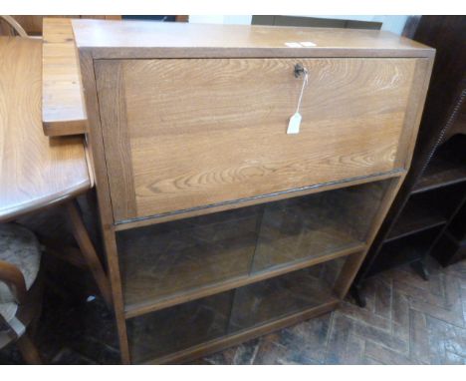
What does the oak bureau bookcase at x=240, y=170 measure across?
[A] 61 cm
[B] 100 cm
B

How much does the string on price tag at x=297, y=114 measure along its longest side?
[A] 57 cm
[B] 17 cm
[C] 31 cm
B

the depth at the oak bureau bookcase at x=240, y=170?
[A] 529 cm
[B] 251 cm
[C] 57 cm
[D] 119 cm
D

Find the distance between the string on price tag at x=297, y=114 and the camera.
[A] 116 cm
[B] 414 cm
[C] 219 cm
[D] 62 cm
A

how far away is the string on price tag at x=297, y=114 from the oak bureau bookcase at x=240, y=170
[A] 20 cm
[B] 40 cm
A

